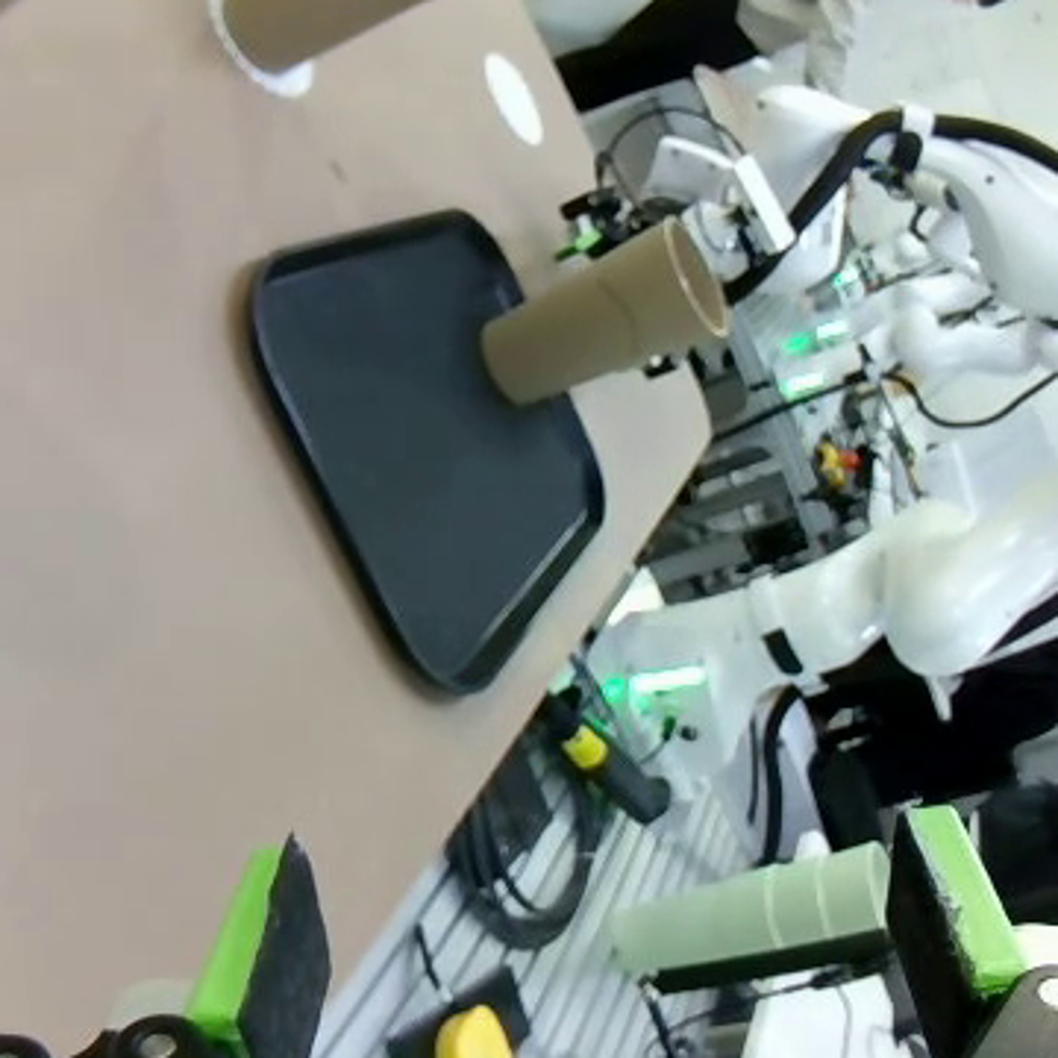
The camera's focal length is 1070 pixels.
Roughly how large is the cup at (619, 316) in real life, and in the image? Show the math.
True span ≈ 16.7 cm
Edge pixels: (496, 378), (708, 272)
Span in pixels = √((708 − 496)² + (378 − 272)²) = 237 px
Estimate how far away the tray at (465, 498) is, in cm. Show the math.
True span ≈ 26.1 cm
Edge pixels: (347, 239), (524, 627)
Span in pixels = √((524 − 347)² + (627 − 239)²) = 426 px
Depth = focal length × true span ÷ span in pixels = 1070 × 26.1 ÷ 426 = 65.6 cm
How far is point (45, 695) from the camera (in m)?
0.354
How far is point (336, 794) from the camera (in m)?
0.474
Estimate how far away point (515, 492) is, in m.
0.726
